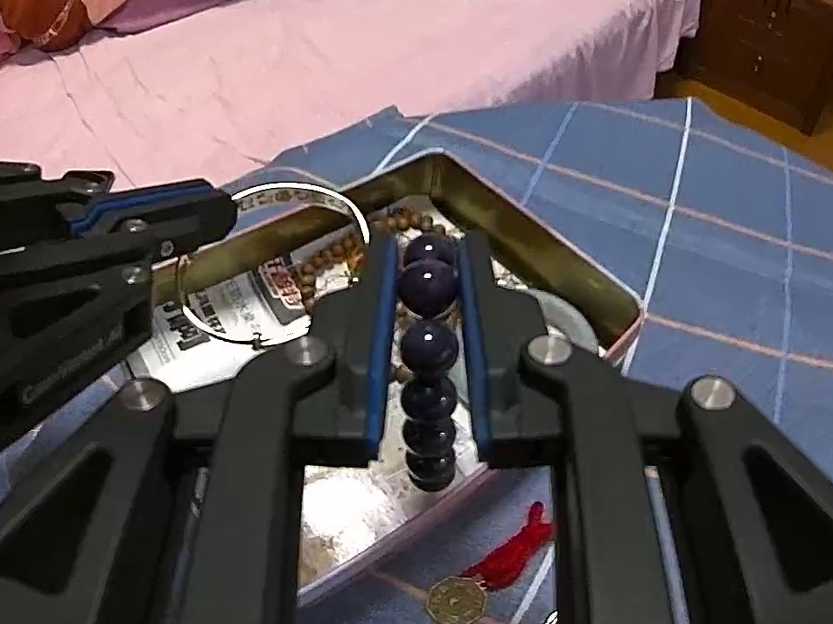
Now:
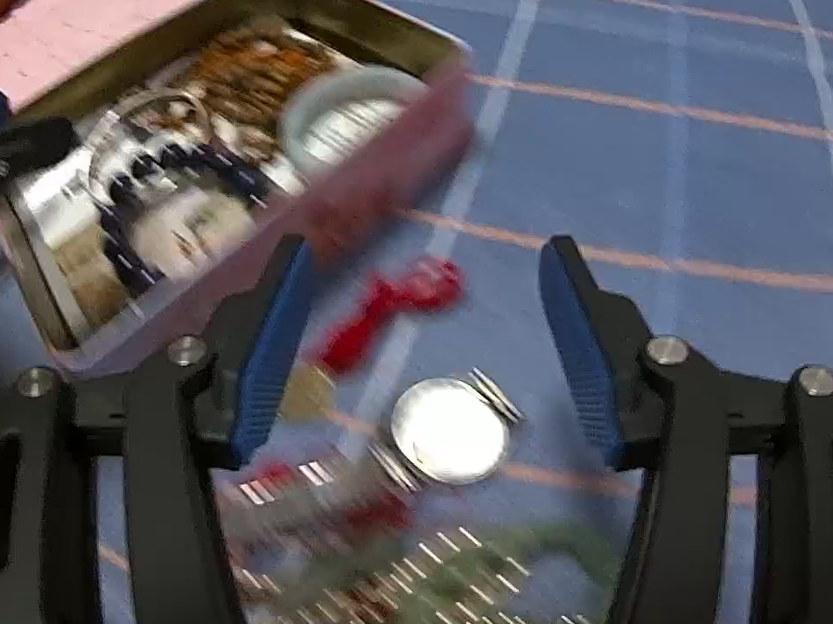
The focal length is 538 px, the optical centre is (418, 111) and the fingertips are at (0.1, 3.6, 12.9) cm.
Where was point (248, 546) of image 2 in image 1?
out of view
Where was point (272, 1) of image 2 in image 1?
[426, 184]
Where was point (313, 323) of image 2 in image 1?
[473, 543]
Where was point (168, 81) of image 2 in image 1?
[313, 255]
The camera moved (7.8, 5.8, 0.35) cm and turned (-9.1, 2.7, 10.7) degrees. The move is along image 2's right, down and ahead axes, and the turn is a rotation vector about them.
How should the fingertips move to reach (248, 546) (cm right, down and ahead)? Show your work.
Match in image 1: out of view, so can't triangulate
Estimated depth: about 11.9 cm
Right of the camera: about -5.3 cm
Down from the camera: about 13.5 cm
Offset = (right, down, depth) - fingertips = (-5.3, 13.5, 11.9) - (0.1, 3.6, 12.9) = (-5.4, 9.9, -1.0) cm
Is that point where the fingertips would close? no
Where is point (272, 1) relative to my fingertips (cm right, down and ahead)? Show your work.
Match in image 1: (426, 184)
Lens distortion: small
Corrected for the turn = (426, 184) rotated by (9.1, -2.7, -10.7) degrees = (406, 98)
Disparity in x = 406 - 272 = 134 px
Pixels from centre = 406 - 418 = -12 px
Depth = (focal length * move right - pixels from centre * move ahead) / disparity = (538 * 7.8 - (-12) * 0.35) / 134 = (4196.4 - (-4.2)) / 134 = 4200.6 / 134 = 31.3 cm
Right of the camera: about -8.9 cm
Down from the camera: about -6.7 cm
Offset = (right, down, depth) - fingertips = (-8.9, -6.7, 31.3) - (0.1, 3.6, 12.9) = (-9.0, -10.3, 18.4) cm
Is that point where the fingertips would close? no
